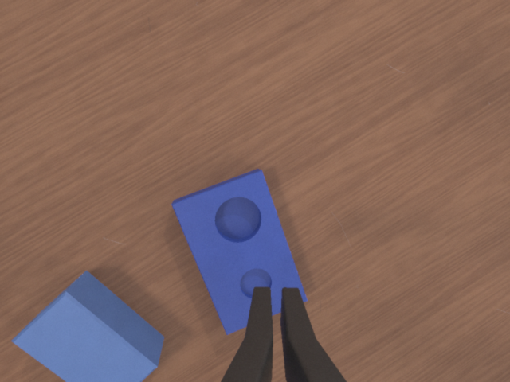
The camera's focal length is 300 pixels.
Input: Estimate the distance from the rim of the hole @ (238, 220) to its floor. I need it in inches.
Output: 0.3
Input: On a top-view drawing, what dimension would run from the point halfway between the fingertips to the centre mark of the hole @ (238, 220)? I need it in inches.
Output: 0.6
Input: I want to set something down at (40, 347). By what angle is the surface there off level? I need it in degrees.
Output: 0
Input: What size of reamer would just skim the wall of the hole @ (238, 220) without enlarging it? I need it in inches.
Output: 1.1
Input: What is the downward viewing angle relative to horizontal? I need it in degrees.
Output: 78
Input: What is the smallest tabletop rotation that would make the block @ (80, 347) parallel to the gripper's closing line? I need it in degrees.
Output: 48
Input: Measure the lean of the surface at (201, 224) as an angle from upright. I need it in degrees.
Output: 90
